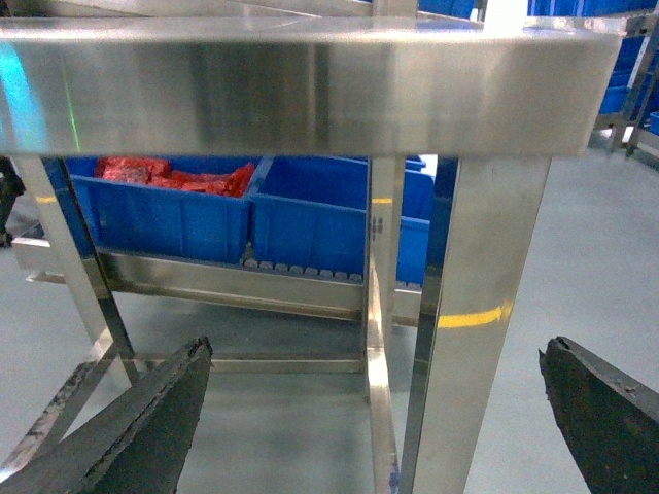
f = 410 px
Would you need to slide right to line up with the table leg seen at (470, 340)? Yes
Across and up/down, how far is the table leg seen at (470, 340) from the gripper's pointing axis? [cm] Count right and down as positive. 5.6, 6.9
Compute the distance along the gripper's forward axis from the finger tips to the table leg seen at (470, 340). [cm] 8.0
